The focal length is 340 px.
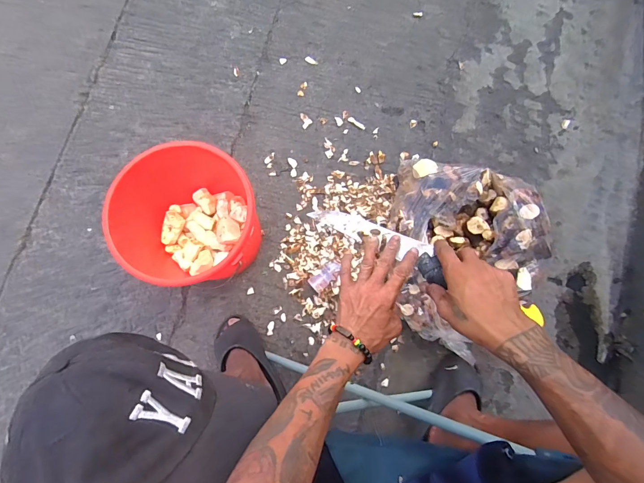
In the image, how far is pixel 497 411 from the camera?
796 mm

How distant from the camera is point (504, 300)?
0.358 meters

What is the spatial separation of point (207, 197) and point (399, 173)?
465mm

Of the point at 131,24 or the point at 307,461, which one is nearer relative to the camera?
the point at 307,461

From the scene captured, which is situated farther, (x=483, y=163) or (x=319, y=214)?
(x=483, y=163)

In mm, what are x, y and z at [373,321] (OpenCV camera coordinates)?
(65, 101, 427)

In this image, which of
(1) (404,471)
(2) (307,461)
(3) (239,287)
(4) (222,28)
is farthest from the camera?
(4) (222,28)

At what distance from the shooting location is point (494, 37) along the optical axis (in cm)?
92.5

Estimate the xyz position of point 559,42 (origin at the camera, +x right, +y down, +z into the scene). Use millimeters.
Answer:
(663, -556, 943)

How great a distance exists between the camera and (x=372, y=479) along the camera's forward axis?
1.430 ft

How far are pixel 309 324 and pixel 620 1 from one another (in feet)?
4.231

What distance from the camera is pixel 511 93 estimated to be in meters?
0.908

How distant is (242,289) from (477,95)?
2.609ft

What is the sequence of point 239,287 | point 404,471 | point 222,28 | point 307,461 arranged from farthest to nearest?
point 222,28 > point 239,287 > point 404,471 > point 307,461

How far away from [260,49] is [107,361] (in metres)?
0.887

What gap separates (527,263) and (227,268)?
62.4 cm

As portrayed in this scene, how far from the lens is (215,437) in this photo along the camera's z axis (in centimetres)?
34.6

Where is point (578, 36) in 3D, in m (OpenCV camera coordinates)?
(0.718, -0.575, 0.944)

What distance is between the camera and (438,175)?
747 mm

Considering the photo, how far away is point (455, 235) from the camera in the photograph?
0.772 meters

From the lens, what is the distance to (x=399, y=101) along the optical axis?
90.0cm

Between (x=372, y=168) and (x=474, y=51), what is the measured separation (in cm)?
43.6

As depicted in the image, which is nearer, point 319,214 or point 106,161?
point 319,214
